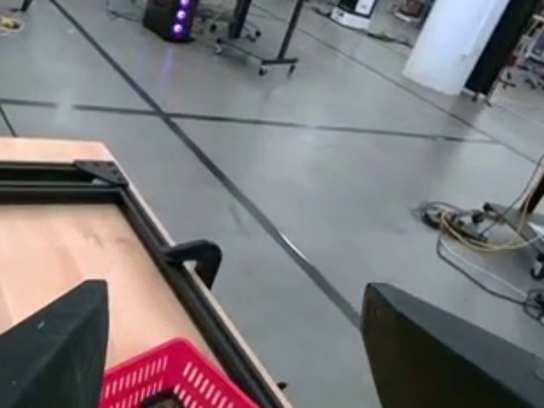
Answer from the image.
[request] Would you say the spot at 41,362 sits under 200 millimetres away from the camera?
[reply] Yes
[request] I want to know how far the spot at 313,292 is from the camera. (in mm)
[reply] 2433 millimetres
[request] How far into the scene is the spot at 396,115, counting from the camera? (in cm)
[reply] 532.5 centimetres
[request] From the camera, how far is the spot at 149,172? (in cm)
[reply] 286.8 centimetres
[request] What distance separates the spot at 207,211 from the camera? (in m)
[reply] 2.727 metres
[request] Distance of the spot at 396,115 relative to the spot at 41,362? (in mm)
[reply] 5431 millimetres
